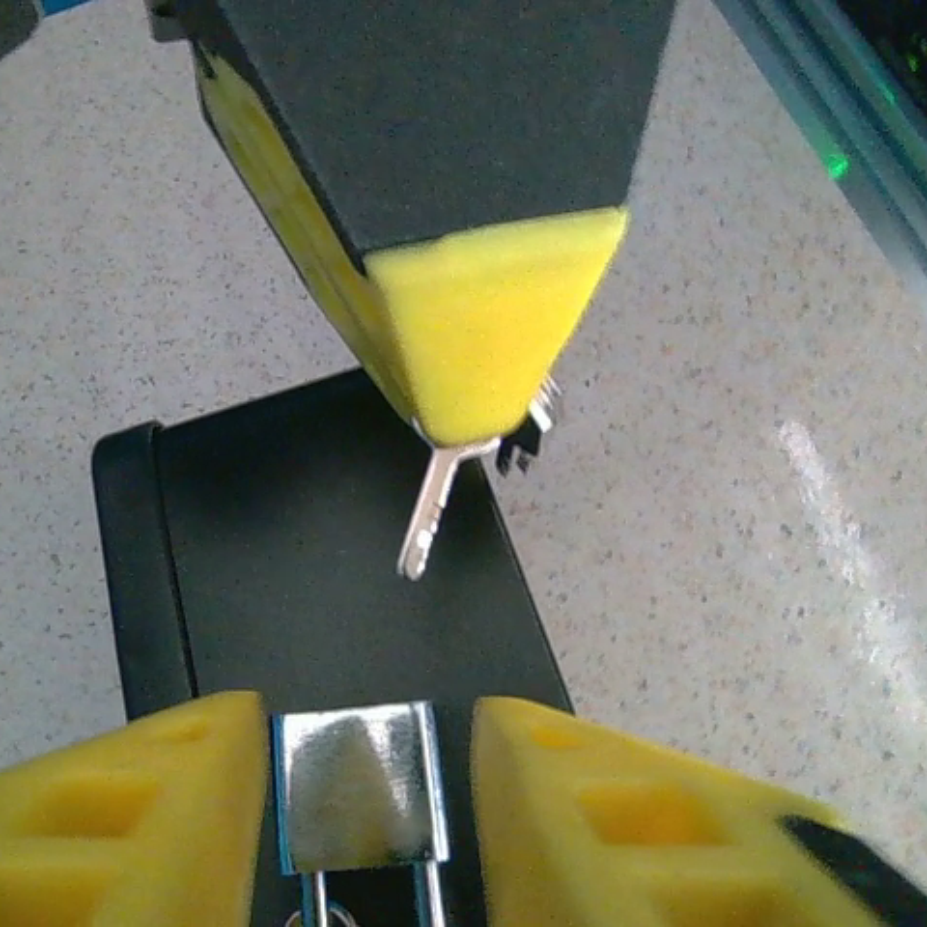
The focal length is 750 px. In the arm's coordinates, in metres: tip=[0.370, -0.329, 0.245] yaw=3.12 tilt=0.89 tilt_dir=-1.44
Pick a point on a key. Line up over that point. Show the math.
Key: at (445, 458)
Where the gripper would land: (382, 743)
Offset right in the image ≈ 0.010 m
Offset up in the image ≈ 0.042 m
Image right, in the arm's axes = (cos(yaw), sin(yaw)) = (cos(3.12), sin(3.12)) = (-1.000, 0.022)
Image up, in the arm's axes = (-sin(yaw), cos(yaw)) = (-0.022, -1.000)
Move = offset right × image right + offset up × image up = 0.010 × (-1.000, 0.022) + 0.042 × (-0.022, -1.000) = (-0.011, -0.042) m
Target = tip + move = (0.370, -0.329) + (-0.011, -0.042) = (0.359, -0.371) m
Length of the move = √((-0.011)² + (-0.042)²) = 0.043 m
Lined up before the move (within 0.02 m)? 0.043 ≥ 0.02, so no
